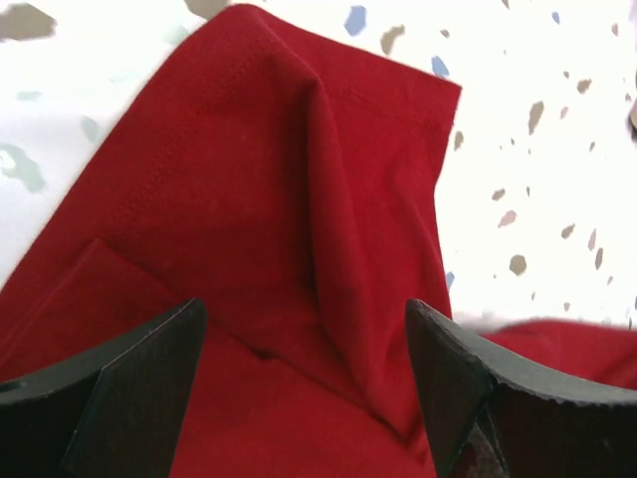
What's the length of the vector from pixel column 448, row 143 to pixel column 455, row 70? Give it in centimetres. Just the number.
4.1
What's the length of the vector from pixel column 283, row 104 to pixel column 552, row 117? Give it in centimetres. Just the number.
20.6
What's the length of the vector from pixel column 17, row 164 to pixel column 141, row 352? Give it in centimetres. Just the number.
8.8
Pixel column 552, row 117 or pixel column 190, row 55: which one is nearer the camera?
pixel column 190, row 55
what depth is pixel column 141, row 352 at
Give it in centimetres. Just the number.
9.5
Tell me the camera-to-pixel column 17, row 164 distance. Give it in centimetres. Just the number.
13.1
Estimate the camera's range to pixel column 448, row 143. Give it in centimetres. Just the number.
22.4
